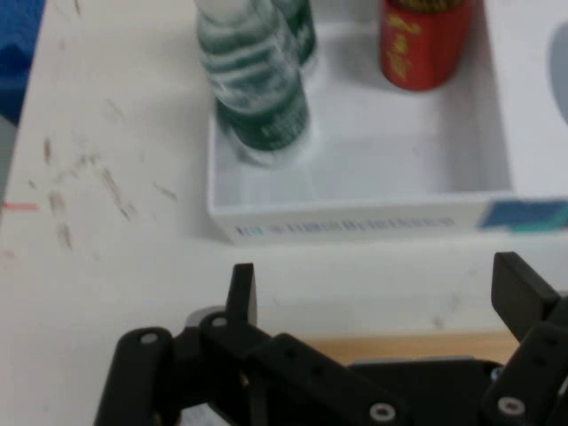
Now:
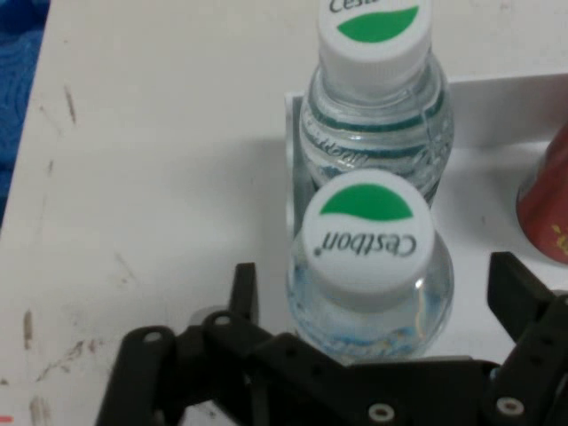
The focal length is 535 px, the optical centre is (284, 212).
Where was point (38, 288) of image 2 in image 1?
[54, 124]
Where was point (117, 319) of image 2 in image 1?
[109, 141]
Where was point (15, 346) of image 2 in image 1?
[38, 161]
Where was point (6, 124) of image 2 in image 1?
[28, 27]
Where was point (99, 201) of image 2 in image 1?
[97, 66]
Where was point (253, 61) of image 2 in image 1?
out of view
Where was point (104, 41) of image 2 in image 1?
out of view
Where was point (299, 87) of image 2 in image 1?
out of view
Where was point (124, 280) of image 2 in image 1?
[114, 117]
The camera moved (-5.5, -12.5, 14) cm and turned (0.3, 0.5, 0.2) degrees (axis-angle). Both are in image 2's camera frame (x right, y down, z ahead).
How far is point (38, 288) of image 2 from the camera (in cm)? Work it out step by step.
In image 1: (54, 124)
Lens distortion: small
Without the rotation = (54, 124) rotated by (-0.3, -0.5, -0.2) degrees = (48, 127)
Disparity in y = 127 - 288 = -161 px
Pixels from centre = 127 - 212 = -85 px
Depth = (focal length · move down - pixels from centre · move ahead) / disparity = (535 · (-12.5) - (-85) · 14) / (-161) = (-6687.5 - (-1190)) / (-161) = -5497.5 / (-161) = 34.1 cm
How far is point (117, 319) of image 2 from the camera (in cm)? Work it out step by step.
In image 1: (109, 141)
Lens distortion: small
Without the rotation = (109, 141) rotated by (-0.3, -0.5, -0.2) degrees = (104, 144)
Disparity in y = 144 - 319 = -175 px
Pixels from centre = 144 - 212 = -68 px
Depth = (focal length · move down - pixels from centre · move ahead) / disparity = (535 · (-12.5) - (-68) · 14) / (-175) = (-6687.5 - (-952)) / (-175) = -5735.5 / (-175) = 32.8 cm
